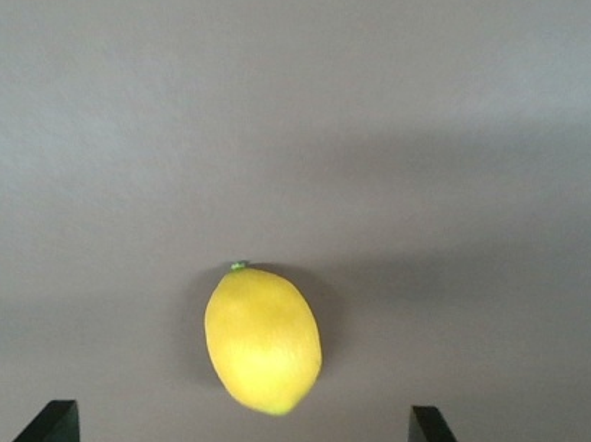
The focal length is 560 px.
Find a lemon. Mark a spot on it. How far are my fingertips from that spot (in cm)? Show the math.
Where the fingertips would meet: at (245, 433), depth ≈ 16.4 cm
Lemon: at (262, 330), depth ≈ 28.6 cm
Forward = object depth - fingertip depth = 28.6 - 16.4 = 12.2 cm
Right of the fingertips ≈ 0.1 cm
Down from the fingertips ≈ -0.7 cm
Straight-line distance = √(forward² + right² + down²) = √(12.2² + 0.1² + (-0.7)²) = 12.2 cm
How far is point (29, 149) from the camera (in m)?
0.310
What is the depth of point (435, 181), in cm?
31.8
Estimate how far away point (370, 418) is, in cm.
33.7
